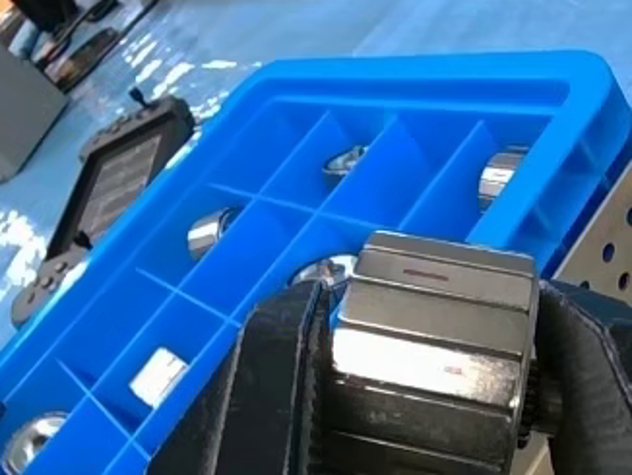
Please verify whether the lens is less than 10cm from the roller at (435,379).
Yep.
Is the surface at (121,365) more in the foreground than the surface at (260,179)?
Yep.
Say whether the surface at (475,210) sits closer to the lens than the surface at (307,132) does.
Yep.
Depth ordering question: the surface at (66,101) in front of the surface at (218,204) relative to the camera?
Nope.
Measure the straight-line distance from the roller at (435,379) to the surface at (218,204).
Best guess: 30.0cm.
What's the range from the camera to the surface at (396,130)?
It's about 31.1cm away.
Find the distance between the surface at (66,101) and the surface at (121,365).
My estimate is 59.1cm.
